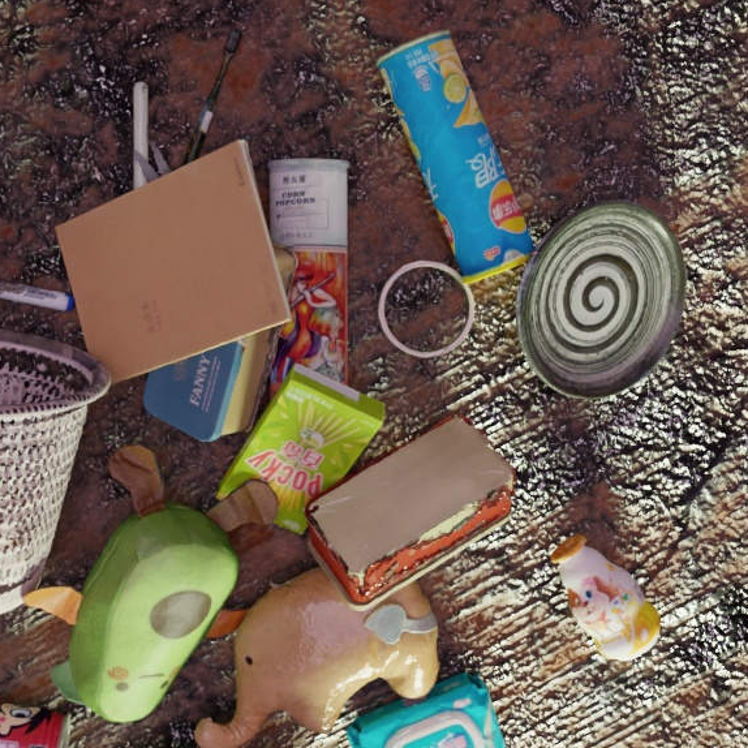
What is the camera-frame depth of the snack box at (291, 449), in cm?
100.3
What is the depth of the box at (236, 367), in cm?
100.2
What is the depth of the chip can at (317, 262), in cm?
103.1
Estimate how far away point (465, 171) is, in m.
1.00
